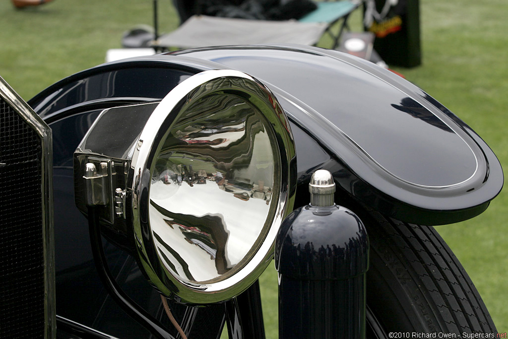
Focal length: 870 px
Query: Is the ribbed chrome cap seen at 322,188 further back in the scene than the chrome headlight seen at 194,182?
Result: no
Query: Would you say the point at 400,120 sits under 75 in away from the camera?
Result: yes
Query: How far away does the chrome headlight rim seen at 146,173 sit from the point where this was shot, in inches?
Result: I'd say 39.2 in.
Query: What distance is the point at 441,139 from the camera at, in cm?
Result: Roughly 127.6 cm from the viewpoint.
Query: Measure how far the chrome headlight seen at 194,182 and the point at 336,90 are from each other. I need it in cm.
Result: About 31.4 cm apart.
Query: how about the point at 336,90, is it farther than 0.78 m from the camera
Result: yes
